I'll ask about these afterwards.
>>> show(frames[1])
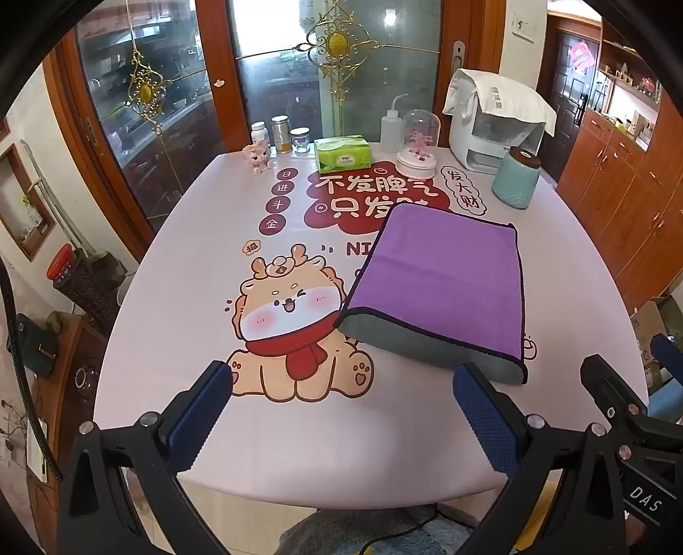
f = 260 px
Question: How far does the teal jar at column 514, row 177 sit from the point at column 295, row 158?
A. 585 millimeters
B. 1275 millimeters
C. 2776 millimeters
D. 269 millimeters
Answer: A.

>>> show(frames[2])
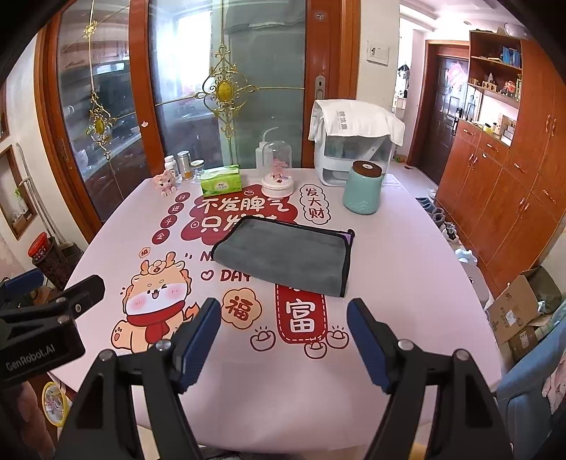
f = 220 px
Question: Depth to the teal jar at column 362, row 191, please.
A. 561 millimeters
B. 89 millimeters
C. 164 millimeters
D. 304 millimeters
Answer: A.

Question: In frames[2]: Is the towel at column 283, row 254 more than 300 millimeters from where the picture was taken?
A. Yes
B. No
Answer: A.

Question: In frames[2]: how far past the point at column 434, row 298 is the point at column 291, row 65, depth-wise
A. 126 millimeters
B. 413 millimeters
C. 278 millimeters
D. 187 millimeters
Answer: D.

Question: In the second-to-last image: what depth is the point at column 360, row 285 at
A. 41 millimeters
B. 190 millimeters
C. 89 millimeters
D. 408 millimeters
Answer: D.

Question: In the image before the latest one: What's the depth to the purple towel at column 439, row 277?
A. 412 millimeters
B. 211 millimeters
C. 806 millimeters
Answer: A.

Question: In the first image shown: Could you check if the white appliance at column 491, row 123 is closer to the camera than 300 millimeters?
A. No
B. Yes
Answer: A.

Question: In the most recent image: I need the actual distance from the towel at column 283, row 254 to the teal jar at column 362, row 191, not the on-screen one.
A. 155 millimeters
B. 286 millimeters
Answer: B.

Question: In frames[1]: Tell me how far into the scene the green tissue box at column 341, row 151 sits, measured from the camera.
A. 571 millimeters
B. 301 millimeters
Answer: A.

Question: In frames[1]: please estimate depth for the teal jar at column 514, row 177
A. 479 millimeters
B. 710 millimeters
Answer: A.

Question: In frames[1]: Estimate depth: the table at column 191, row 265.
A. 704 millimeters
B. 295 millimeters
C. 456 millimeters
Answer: C.

